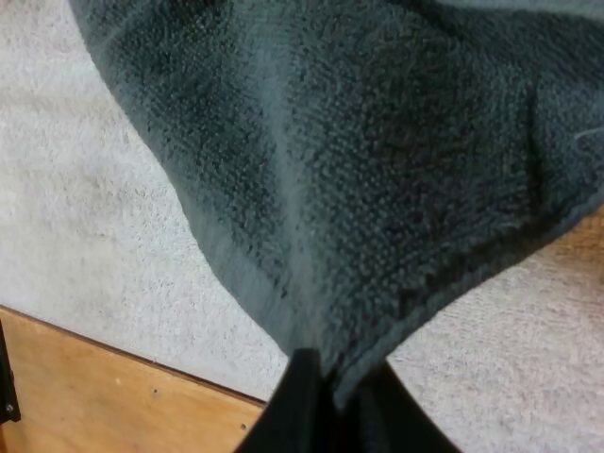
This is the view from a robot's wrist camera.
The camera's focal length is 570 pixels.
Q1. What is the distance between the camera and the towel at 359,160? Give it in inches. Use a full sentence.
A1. The towel at 359,160 has a depth from the camera of 5.9 in.

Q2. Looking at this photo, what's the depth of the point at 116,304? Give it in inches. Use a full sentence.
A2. The point at 116,304 lies at roughly 13.6 in from the camera.

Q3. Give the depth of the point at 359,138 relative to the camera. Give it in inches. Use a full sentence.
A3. The point at 359,138 is at a depth of 6.2 in.

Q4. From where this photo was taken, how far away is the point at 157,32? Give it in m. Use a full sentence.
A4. The camera sees the point at 157,32 at a depth of 0.231 m.

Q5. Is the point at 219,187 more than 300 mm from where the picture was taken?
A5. no

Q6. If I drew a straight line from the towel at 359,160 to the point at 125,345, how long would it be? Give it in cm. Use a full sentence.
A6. Between the towel at 359,160 and the point at 125,345, the distance is 25.2 cm.

